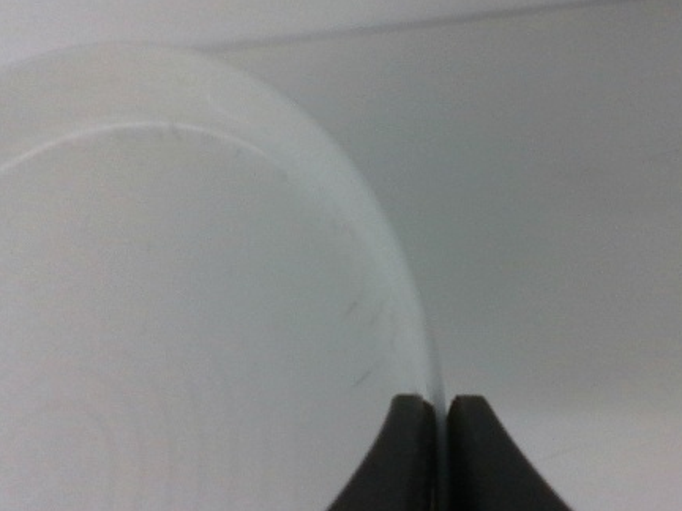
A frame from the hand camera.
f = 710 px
Depth reading at the white bowl near (133, 336)? Answer in a sentence.
=> Seen from the camera, the white bowl near (133, 336) lies at a depth of 6.2 inches.
Tell me how far into the scene the spot at pixel (540, 169) sits, measured from the camera. Answer in a sentence.
=> The spot at pixel (540, 169) lies at roughly 11.2 inches from the camera.
Can you tell me which is farther away, the spot at pixel (379, 249) or the spot at pixel (82, 358)? Answer in a sentence.
=> Depth comparison of the spot at pixel (379, 249) and the spot at pixel (82, 358): the farther is the spot at pixel (379, 249).
Camera distance of the spot at pixel (201, 212)? Answer in a sentence.
=> In camera coordinates, the spot at pixel (201, 212) has a depth of 6.3 inches.
Does the spot at pixel (307, 0) lie beyond 5.4 inches of the camera? Answer yes or no.
=> Yes
